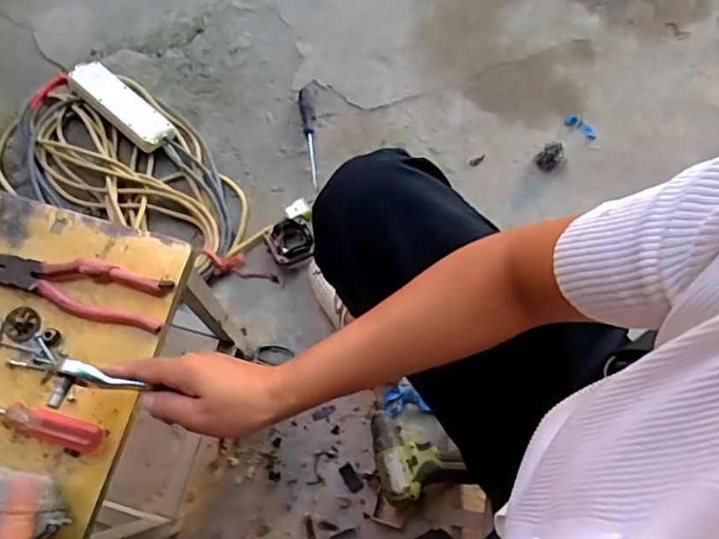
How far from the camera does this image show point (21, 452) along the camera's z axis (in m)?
0.483

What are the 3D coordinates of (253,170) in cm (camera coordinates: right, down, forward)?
(-20.6, -19.2, 108.9)

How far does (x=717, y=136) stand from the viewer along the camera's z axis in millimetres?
1092

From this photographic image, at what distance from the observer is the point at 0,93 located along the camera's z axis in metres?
1.162

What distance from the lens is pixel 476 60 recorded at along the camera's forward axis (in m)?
1.176

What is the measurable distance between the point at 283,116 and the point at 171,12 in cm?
38.1

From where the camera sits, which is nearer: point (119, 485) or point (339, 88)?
point (119, 485)

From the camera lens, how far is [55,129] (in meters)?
1.037

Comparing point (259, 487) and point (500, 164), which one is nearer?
point (259, 487)

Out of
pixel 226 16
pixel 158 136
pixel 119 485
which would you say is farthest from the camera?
pixel 226 16

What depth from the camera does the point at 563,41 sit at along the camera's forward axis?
1.195 metres

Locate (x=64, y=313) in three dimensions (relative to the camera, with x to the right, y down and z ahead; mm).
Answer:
(-279, 41, 523)

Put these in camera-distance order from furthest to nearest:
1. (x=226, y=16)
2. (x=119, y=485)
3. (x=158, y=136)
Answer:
(x=226, y=16), (x=158, y=136), (x=119, y=485)

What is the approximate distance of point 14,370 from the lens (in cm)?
50.4

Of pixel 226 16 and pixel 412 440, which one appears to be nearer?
pixel 412 440

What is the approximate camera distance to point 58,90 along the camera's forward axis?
43.20 inches

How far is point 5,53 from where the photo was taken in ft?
3.910

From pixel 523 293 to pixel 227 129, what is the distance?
2.762ft

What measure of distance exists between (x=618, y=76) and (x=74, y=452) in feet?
3.735

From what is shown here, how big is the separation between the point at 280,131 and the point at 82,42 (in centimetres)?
50.4

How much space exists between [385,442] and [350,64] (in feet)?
2.429

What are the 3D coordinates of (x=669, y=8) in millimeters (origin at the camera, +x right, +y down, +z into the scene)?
(648, -548, 1210)

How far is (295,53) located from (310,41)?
0.127 feet
